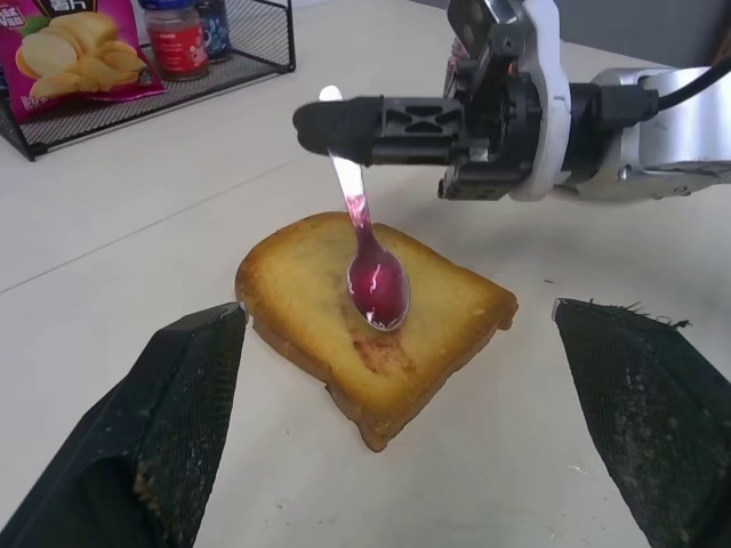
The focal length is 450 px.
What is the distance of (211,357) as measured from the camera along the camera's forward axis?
0.265ft

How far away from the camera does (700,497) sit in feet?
0.198

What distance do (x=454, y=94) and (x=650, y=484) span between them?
18.1 cm

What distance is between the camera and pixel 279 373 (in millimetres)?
234

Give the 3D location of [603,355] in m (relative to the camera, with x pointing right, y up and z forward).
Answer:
(0.044, -0.015, 0.083)

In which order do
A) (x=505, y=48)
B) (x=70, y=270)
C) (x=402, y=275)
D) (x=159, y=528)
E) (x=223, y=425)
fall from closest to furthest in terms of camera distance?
(x=159, y=528) < (x=223, y=425) < (x=505, y=48) < (x=402, y=275) < (x=70, y=270)

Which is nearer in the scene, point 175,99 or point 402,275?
point 402,275

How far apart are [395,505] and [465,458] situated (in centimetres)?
3.8

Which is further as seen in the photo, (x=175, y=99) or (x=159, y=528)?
(x=175, y=99)

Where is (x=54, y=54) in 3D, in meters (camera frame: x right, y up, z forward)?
(-0.273, 0.197, 0.401)

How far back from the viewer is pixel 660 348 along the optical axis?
70 millimetres

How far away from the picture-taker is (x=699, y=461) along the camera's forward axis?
61mm

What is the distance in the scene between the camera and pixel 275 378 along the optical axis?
0.760 feet

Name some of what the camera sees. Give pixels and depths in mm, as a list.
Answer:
- silver spoon [356, 223]: 214 mm

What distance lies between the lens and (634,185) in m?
0.201

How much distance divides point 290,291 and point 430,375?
3.20 inches

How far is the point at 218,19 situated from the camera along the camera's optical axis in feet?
1.787

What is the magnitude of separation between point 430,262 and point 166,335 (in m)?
0.190
